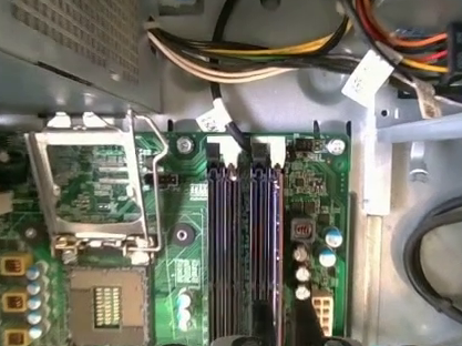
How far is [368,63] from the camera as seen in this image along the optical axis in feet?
0.586

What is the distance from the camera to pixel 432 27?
0.619 feet

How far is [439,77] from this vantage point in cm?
18.3

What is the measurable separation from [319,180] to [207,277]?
7.2cm

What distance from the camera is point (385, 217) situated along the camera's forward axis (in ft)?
0.731

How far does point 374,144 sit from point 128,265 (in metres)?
0.135

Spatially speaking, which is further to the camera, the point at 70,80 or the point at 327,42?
the point at 327,42

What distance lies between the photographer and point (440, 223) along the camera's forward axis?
212 millimetres

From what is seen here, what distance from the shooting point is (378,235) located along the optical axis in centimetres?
22.3

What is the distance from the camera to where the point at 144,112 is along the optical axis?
0.667 feet

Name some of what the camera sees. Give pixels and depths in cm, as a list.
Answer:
- motherboard (185,224): 21.4 cm
- ram (280,258): 19.7 cm

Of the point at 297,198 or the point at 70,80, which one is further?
the point at 297,198

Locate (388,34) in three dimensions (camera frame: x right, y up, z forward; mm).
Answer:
(62, 55, 173)

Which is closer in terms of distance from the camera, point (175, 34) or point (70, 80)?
point (70, 80)

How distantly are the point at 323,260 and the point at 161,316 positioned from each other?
8.5cm

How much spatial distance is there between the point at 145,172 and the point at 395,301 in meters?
0.145

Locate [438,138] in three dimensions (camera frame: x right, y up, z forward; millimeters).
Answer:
(67, 11, 139)

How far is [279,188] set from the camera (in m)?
0.198
